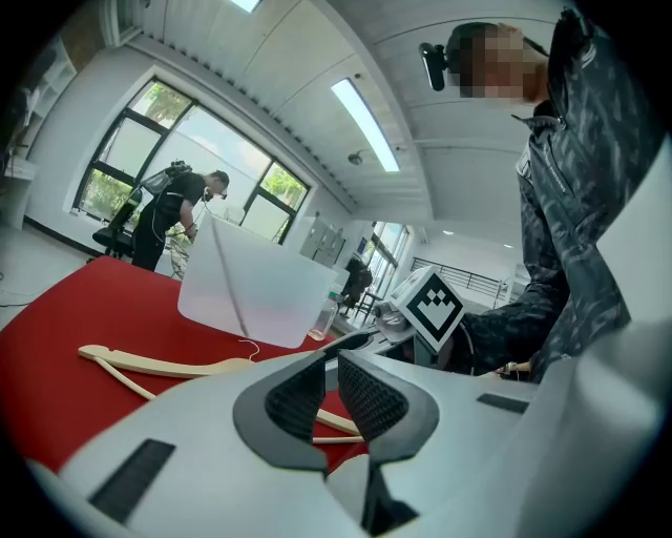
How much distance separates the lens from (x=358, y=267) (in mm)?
3779

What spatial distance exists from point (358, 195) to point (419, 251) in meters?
3.325

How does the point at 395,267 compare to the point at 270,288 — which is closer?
the point at 270,288

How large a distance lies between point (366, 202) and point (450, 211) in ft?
5.827

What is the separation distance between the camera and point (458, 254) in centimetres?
465.5

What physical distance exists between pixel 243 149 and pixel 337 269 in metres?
2.888

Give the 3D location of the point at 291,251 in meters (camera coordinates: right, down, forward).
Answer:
(-0.095, -0.042, 0.338)

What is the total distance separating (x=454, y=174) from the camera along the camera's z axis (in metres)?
1.635

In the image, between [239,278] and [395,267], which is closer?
[239,278]

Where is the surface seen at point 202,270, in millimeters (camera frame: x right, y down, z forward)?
(-274, -1, 272)

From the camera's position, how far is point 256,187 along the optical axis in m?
2.429

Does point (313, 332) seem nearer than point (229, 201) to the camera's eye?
Yes

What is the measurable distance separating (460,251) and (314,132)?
18.134ft

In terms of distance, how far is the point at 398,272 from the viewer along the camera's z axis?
16.440ft

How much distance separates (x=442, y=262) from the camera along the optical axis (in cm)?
489.4

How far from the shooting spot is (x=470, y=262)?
4.394 metres

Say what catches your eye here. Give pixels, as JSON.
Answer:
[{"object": "hanger", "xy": [158, 366]}]

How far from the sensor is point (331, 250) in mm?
3093
